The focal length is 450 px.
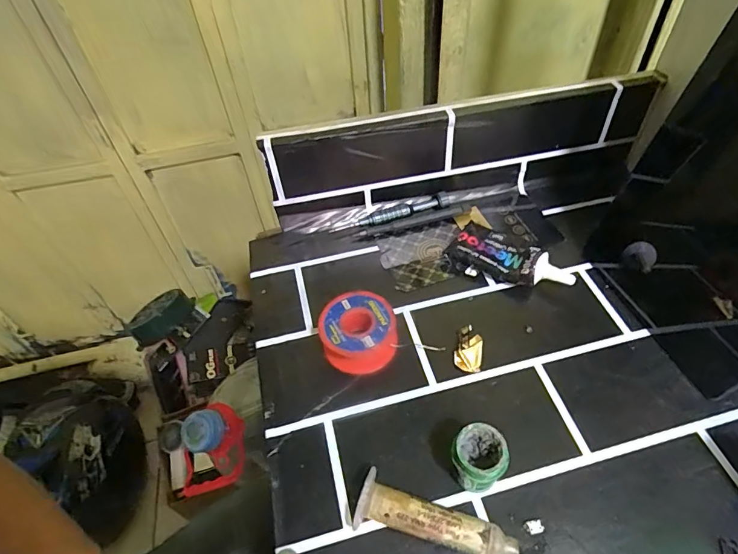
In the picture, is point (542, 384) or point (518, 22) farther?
point (518, 22)

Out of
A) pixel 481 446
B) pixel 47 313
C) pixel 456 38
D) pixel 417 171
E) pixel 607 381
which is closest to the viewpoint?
pixel 481 446

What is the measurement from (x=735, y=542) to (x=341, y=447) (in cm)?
22.4

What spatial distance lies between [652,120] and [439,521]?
0.397 m

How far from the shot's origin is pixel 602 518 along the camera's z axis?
0.252 meters

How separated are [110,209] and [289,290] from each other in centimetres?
79.5

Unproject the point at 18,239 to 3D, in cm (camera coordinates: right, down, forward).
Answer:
(-75.0, -8.1, 99.7)

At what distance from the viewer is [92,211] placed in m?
0.985

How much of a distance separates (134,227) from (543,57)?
91.0cm

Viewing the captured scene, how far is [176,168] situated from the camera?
951 millimetres

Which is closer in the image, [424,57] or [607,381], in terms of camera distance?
[607,381]

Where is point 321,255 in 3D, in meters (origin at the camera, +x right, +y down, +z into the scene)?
(-0.041, -0.019, 0.394)

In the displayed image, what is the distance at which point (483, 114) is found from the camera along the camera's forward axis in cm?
37.7

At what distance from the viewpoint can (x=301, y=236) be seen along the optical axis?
408 mm

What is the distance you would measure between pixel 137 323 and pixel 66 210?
296 mm

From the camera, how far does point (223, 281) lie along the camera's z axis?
1.210 m

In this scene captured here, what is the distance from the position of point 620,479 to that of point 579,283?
150 mm

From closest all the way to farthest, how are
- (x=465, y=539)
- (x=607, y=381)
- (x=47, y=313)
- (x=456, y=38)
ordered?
(x=465, y=539)
(x=607, y=381)
(x=456, y=38)
(x=47, y=313)

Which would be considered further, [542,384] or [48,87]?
[48,87]

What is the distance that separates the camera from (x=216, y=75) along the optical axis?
82.2 centimetres

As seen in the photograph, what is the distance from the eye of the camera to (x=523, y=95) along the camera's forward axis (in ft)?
1.232

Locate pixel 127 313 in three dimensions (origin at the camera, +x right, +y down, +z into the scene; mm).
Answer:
(-633, 95, 1211)

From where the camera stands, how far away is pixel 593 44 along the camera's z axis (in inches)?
30.73
